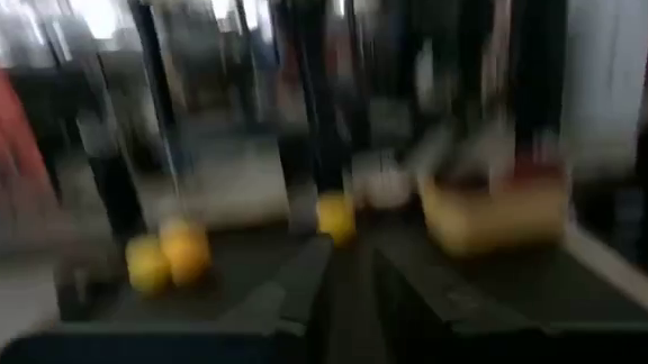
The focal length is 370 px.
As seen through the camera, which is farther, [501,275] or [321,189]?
[321,189]

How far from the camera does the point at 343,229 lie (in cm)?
62.3

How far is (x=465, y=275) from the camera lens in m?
0.479

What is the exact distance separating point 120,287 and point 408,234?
0.469 m

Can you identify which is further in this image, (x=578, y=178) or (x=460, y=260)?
(x=578, y=178)

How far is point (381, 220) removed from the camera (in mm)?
667

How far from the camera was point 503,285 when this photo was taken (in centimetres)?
45.1

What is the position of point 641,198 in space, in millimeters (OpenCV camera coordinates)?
(573, 29, 657)

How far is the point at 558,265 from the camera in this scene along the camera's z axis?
47.5cm

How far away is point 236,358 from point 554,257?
1.854 feet

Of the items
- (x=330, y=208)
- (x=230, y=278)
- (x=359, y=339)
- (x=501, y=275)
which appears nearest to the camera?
(x=359, y=339)

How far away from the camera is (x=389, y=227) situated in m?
0.639

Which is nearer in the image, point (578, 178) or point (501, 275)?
point (501, 275)

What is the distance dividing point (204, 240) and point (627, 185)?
29.58 inches

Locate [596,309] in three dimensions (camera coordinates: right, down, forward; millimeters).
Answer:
(297, 139, 395)

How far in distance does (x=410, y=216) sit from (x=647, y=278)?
0.331 metres

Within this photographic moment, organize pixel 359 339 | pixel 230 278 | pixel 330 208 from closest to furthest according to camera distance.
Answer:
pixel 359 339, pixel 230 278, pixel 330 208

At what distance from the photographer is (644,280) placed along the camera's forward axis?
42.7 cm

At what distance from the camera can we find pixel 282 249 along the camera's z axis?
61.0 cm

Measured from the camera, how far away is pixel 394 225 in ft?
2.102

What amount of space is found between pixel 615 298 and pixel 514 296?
4.07 inches

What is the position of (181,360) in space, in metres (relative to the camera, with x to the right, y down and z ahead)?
(-0.014, 0.017, 0.034)

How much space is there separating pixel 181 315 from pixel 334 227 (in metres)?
0.272
